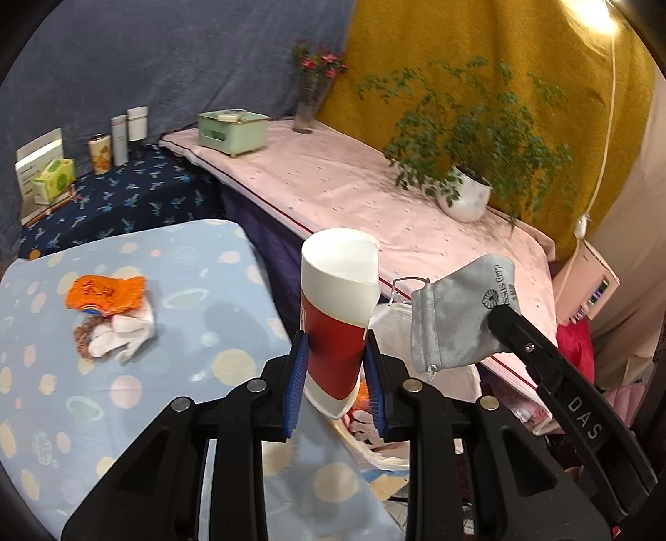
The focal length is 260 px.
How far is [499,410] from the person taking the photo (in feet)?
0.184

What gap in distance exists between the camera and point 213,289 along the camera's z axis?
1.167 feet

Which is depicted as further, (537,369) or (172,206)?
(172,206)

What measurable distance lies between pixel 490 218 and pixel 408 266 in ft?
1.908

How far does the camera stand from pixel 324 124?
1.128m

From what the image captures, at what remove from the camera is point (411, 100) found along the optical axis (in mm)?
792

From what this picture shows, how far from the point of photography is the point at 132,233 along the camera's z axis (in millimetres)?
389

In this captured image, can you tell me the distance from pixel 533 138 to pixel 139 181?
3.558 feet

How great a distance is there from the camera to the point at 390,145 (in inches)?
23.01

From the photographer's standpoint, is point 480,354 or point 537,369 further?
point 480,354

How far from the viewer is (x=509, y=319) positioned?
0.120m

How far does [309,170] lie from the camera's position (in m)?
0.680

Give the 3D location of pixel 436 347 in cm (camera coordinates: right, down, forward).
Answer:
(7.5, 5.6, 17.1)

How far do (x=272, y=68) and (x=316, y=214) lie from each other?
0.888 m

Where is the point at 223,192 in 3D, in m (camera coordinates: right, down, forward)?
(-0.377, -0.267, 0.792)

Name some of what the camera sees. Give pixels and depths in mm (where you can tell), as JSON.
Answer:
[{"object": "pale blue dotted table cover", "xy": [125, 375], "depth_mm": 218}, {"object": "orange wrapper", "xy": [106, 294]}, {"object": "white crumpled tissue", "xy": [120, 337], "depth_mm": 226}, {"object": "flattened red-and-white paper cup", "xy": [336, 308], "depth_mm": 104}]

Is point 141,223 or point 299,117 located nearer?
point 141,223

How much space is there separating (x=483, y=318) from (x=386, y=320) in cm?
26.0
